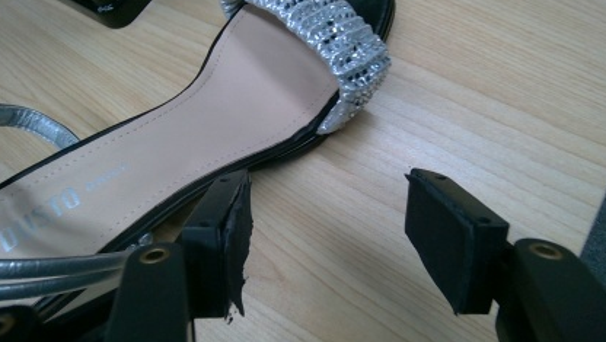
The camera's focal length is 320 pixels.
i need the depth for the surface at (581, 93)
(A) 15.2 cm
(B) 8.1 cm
(A) 15.2 cm

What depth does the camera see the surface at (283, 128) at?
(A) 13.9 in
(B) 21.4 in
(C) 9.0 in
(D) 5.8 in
(D) 5.8 in

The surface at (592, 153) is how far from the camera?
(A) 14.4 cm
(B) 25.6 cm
(A) 14.4 cm

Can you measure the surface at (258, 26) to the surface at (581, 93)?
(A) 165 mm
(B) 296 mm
(A) 165 mm

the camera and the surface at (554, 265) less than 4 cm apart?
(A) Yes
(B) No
(B) No

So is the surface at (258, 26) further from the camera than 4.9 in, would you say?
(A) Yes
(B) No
(A) Yes

